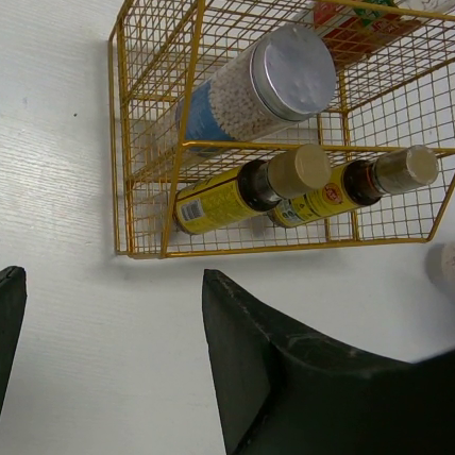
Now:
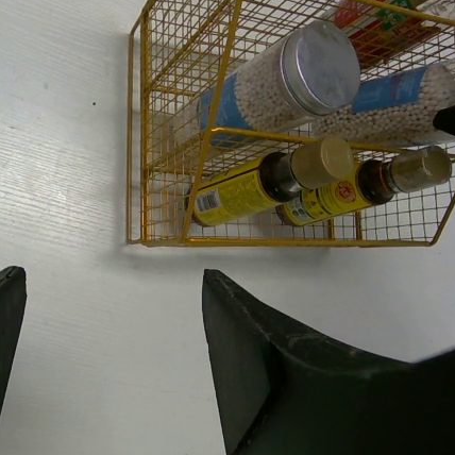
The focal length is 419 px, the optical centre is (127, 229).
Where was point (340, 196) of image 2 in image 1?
[327, 198]
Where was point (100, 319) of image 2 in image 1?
[92, 332]
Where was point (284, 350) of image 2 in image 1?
on the gripper
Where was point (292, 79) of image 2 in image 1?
[262, 87]
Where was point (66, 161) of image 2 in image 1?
[49, 175]
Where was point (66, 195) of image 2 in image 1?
[51, 209]
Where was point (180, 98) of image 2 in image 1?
[160, 104]
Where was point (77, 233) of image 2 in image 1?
[64, 247]
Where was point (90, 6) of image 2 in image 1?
[67, 16]
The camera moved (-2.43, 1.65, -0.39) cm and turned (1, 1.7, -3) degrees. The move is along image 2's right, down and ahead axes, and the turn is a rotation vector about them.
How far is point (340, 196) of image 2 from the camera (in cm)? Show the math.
In image 1: (327, 198)
Lens distortion: small
Without the rotation = (327, 198) rotated by (-1, -1.7, 3) degrees = (313, 216)
Parallax in x = 313 − 340 = -27 px
Pixels from centre = 313 − 127 = 186 px
Depth = (focal length × move right − pixels from centre × move ahead) / parallax = (419 × (-2.43) − 186 × (-0.39)) / (-27) = (-1018.17 − (-72.54)) / (-27) = -945.63 / (-27) = 35.0 cm
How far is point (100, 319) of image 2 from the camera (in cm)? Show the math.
In image 1: (92, 332)
Lens distortion: small
Without the rotation = (92, 332) rotated by (-1, -1.7, 3) degrees = (74, 338)
Parallax in x = 74 − 100 = -26 px
Pixels from centre = 74 − 127 = -53 px
Depth = (focal length × move right − pixels from centre × move ahead) / parallax = (419 × (-2.43) − (-53) × (-0.39)) / (-26) = (-1018.17 − 20.67) / (-26) = -1038.84 / (-26) = 40.0 cm
